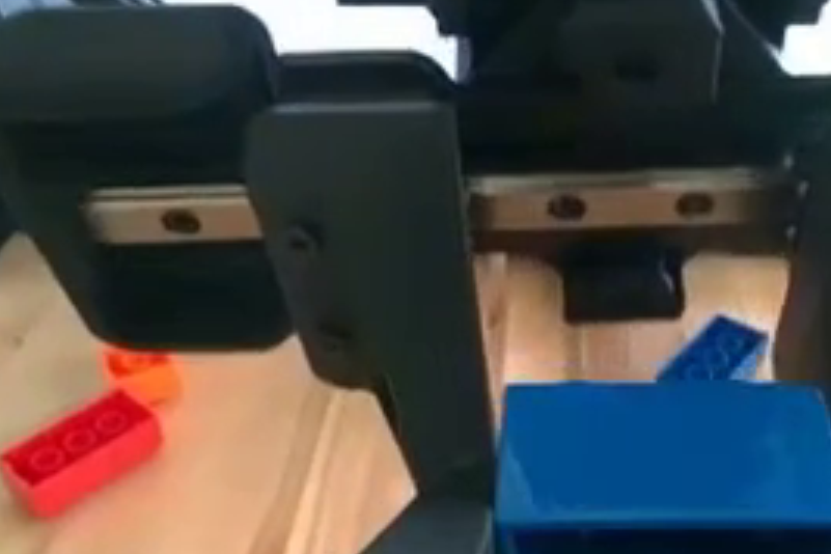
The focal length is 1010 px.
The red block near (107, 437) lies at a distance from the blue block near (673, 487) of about 43 cm.
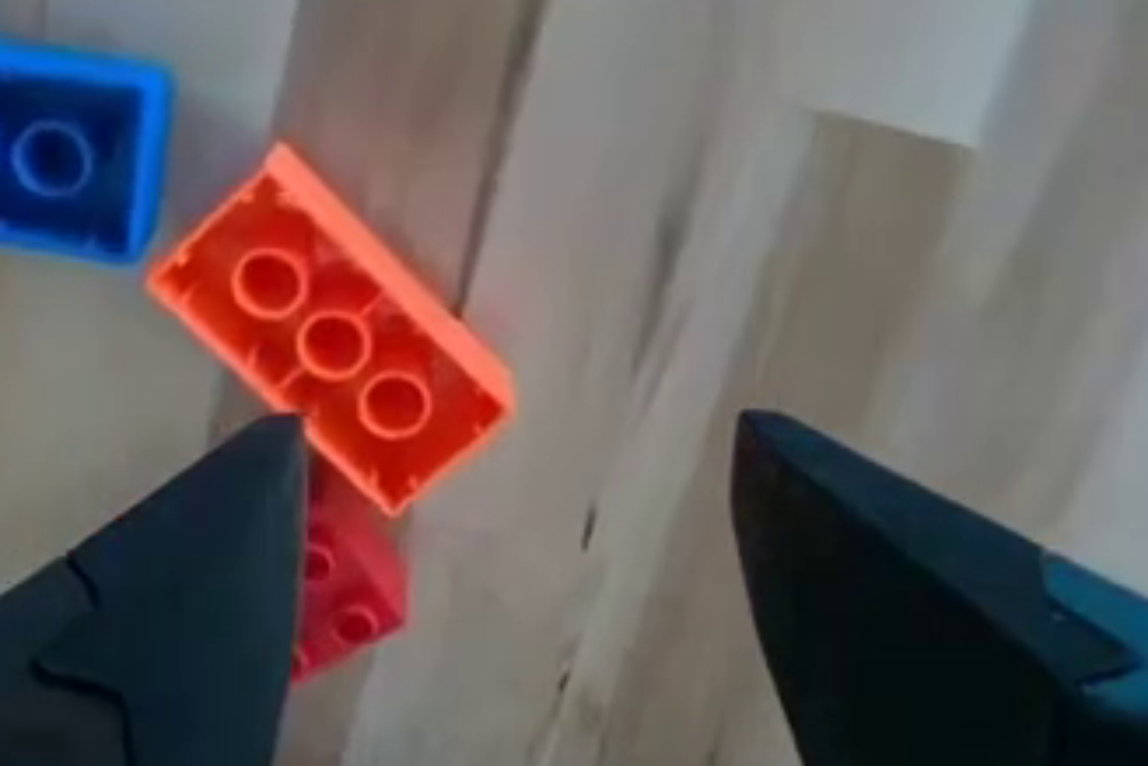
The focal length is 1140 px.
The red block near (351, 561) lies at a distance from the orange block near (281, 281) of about 6 cm.
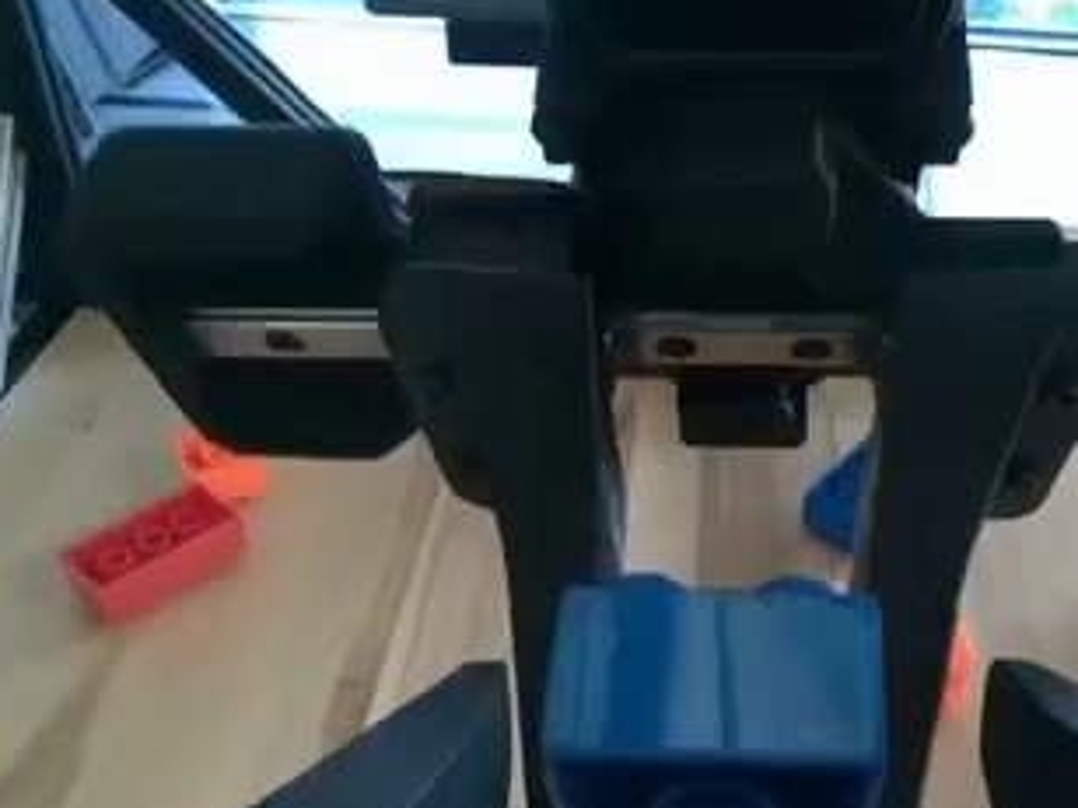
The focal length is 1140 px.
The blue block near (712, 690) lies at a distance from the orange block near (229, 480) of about 44 cm.
